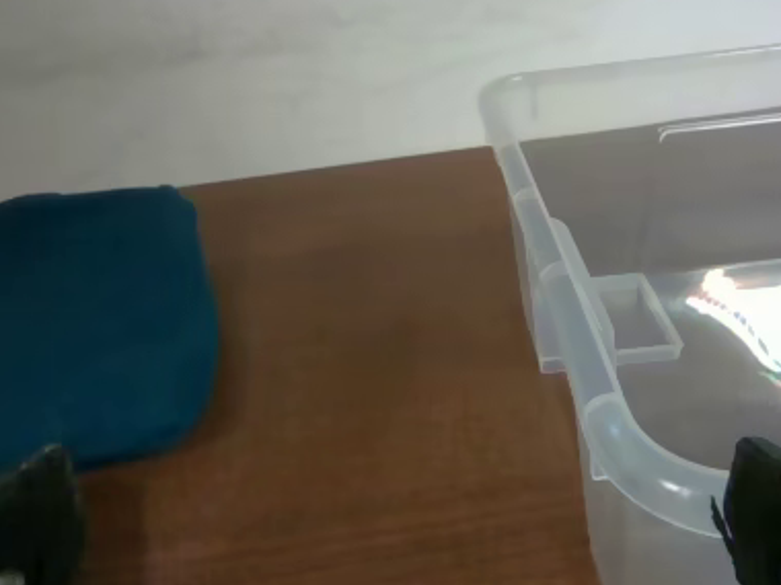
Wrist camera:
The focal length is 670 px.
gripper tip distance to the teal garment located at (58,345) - 32.7 cm
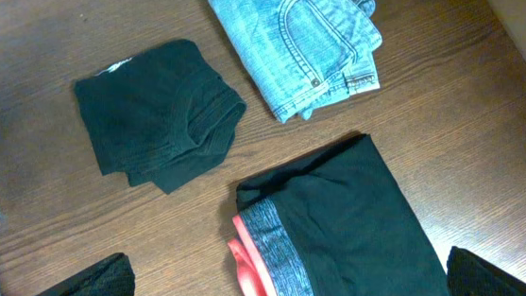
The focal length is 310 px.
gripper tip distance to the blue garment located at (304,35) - 31.2 cm
